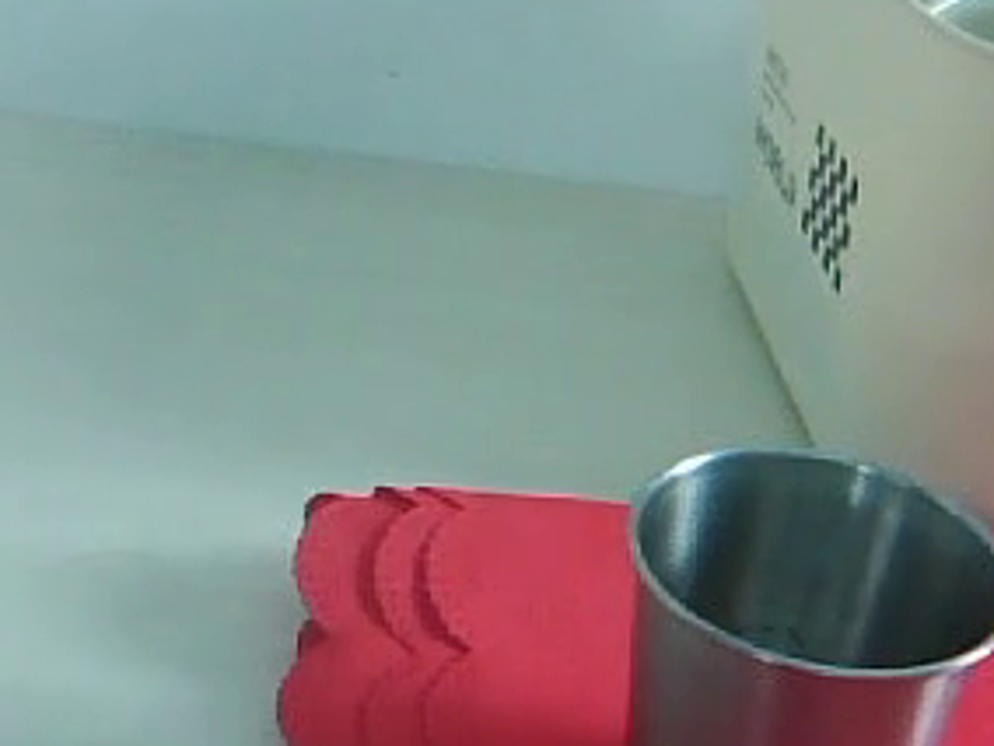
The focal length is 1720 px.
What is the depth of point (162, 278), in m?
0.55
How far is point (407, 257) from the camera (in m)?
0.59
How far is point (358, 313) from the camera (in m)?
0.55
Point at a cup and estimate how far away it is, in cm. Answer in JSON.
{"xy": [824, 604], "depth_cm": 36.0}
